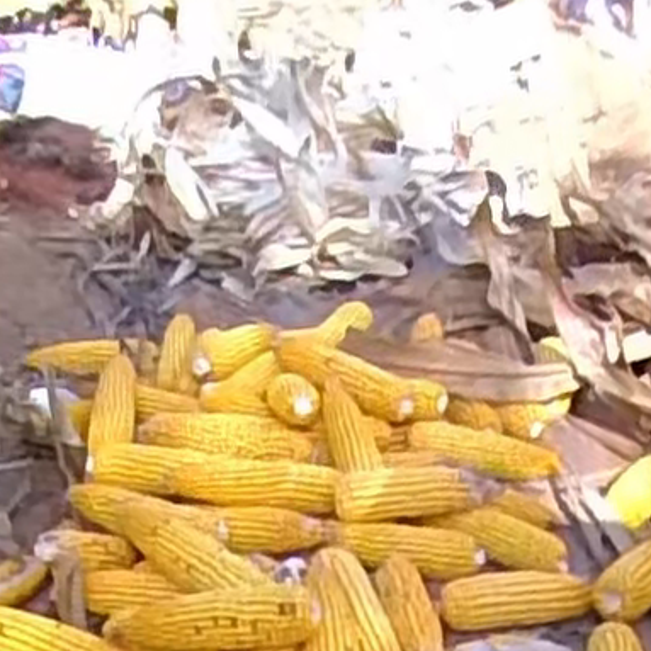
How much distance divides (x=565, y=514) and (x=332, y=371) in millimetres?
309

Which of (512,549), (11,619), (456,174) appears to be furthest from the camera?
(456,174)

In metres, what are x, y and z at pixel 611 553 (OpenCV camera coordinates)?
(0.290, 0.232, 1.219)

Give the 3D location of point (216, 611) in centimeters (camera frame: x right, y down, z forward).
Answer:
(-9.6, 25.3, 104.4)

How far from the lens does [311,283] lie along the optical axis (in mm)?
1944

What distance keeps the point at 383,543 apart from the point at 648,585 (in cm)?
26.1

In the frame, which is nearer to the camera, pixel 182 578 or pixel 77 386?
pixel 182 578

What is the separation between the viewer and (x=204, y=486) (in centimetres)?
123.4

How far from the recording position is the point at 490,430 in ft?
4.745

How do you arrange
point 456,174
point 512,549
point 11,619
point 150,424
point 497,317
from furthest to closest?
1. point 456,174
2. point 497,317
3. point 150,424
4. point 512,549
5. point 11,619

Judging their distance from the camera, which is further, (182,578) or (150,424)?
(150,424)

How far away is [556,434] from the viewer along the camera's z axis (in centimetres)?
148.8

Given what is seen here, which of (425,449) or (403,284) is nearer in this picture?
(425,449)

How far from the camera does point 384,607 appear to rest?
1.114 m

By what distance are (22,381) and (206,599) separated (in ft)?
2.367

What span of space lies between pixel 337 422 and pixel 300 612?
351mm

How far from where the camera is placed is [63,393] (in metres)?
1.474

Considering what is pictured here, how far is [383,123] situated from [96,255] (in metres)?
0.621

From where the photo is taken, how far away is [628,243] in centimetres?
180.5

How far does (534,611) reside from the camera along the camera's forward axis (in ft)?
3.722

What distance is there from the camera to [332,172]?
6.785 ft

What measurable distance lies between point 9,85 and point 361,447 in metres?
1.470

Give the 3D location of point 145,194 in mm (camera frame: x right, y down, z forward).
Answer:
(-309, -224, 2064)
